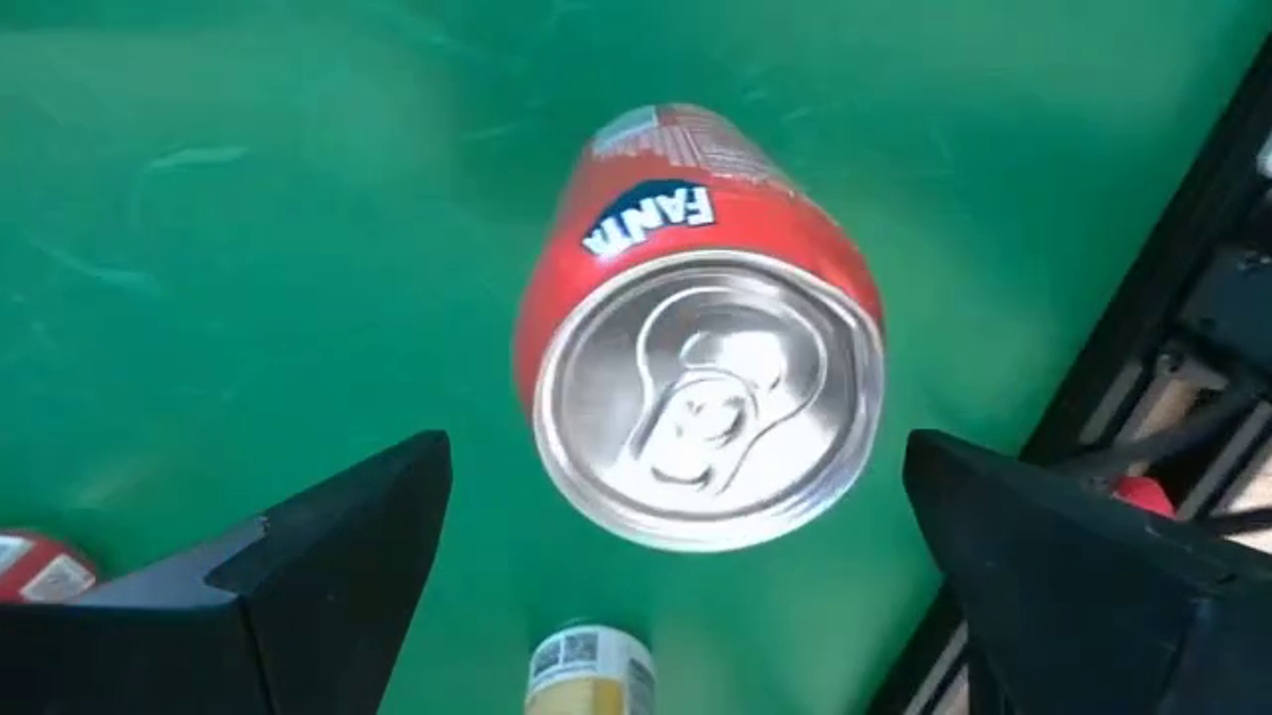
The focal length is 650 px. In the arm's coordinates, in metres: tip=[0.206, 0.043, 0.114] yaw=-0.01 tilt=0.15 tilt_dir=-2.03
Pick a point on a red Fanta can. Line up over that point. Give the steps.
Red Fanta can: pixel (700, 406)
Spot straight below the gripper: (694, 466)
Error right in the picture ≈ 0.001 m
Error up in the picture ≈ 0.012 m
Picture right, in the arm's axes = (cos(yaw), sin(yaw)) = (cos(-0.01), sin(-0.01)) = (1.000, -0.010)
Picture up, in the arm's axes = (-sin(yaw), cos(yaw)) = (0.010, 1.000)
Move = error right · picture right + error up · picture up = 0.001 · (1.000, -0.010) + 0.012 · (0.010, 1.000) = (0.001, 0.012) m
New position = tip + move = (0.206, 0.043) + (0.001, 0.012) = (0.207, 0.055) m
Distance to move = √(0.001² + 0.012²) = 0.012 m
Lined up before the move (within 0.02 m)? 0.012 < 0.02, so yes
